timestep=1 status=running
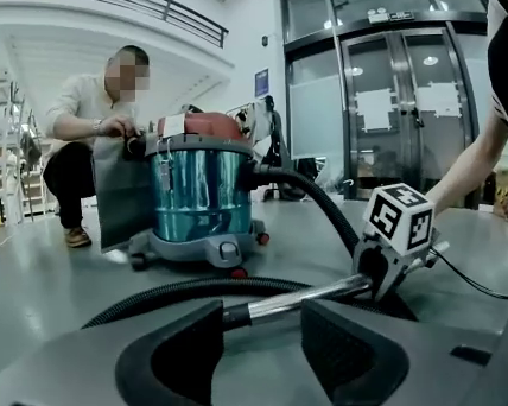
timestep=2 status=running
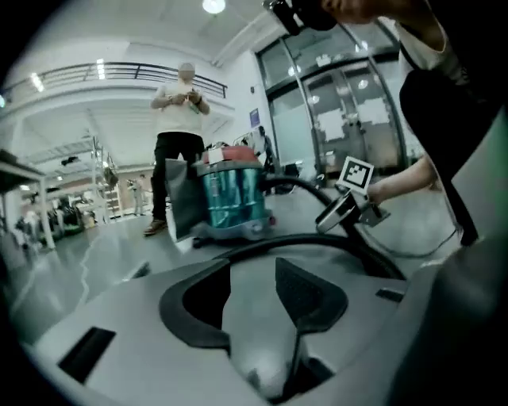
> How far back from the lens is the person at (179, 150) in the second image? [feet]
About 2.9 feet.
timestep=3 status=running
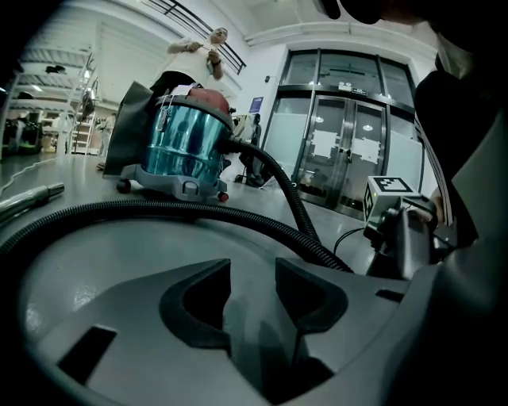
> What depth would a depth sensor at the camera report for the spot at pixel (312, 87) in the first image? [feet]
About 8.2 feet.
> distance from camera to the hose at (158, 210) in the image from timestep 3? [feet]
About 0.8 feet.
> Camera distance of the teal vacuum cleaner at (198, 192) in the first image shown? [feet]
About 1.4 feet.
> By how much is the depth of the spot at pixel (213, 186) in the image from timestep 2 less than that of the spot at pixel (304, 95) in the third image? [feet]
5.7 feet.
